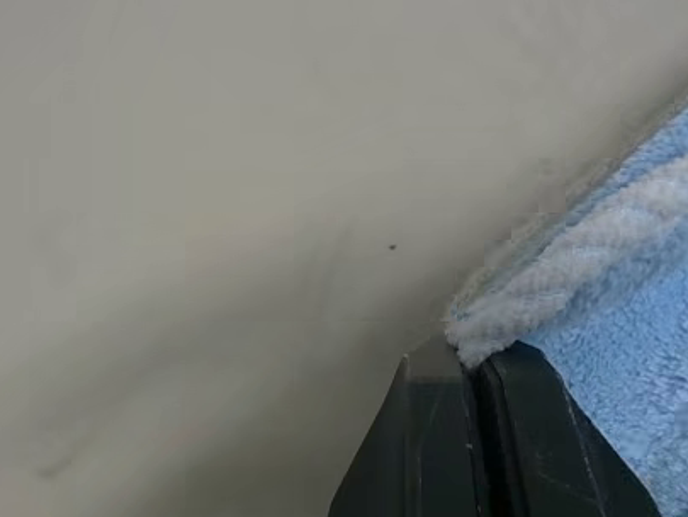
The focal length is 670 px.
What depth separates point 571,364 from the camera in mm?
94

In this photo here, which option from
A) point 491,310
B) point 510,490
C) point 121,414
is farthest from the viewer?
point 121,414

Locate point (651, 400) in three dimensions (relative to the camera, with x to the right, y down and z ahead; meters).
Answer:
(0.044, 0.020, 0.091)

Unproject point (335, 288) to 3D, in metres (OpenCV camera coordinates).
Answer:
(-0.002, 0.007, 0.145)

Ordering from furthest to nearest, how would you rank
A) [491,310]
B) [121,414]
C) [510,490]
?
[121,414], [491,310], [510,490]

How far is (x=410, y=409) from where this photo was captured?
0.071 meters

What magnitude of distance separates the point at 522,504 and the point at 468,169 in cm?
10.4

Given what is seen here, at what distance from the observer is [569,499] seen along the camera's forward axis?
61mm

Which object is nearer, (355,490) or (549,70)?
(355,490)

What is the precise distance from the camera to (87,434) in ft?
0.439

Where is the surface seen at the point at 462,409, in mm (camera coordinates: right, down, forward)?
(13, 16, 71)

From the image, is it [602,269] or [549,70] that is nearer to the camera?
[602,269]

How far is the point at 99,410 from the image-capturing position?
13.6 centimetres

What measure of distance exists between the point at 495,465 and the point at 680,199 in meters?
0.053

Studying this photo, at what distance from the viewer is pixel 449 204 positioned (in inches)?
5.89

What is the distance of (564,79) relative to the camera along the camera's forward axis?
0.162m

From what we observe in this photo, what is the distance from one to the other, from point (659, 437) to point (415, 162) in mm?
89

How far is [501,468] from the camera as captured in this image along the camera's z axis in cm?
6.6

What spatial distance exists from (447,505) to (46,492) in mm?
97

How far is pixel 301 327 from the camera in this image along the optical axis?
0.142 m

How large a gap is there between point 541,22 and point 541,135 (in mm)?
40

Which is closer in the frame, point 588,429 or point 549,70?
point 588,429

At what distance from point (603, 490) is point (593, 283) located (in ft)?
0.130
